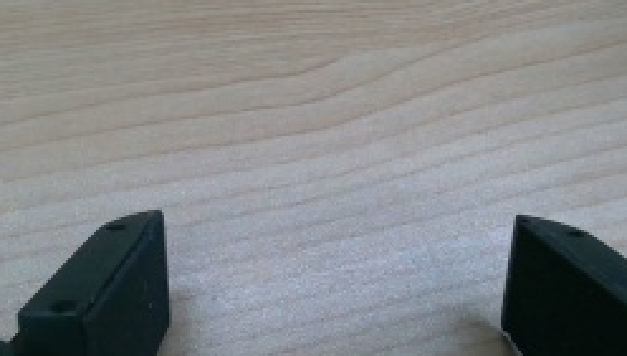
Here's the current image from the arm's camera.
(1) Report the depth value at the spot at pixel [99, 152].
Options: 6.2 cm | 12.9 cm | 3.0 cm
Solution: 12.9 cm
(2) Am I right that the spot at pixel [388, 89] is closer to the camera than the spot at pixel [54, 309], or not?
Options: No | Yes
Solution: No
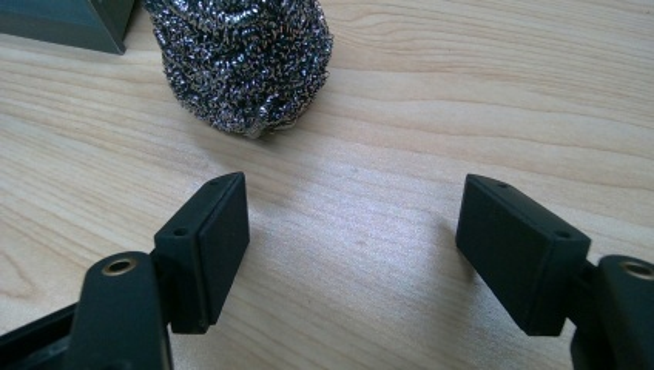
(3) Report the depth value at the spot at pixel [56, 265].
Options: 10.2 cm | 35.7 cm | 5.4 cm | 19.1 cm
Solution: 10.2 cm
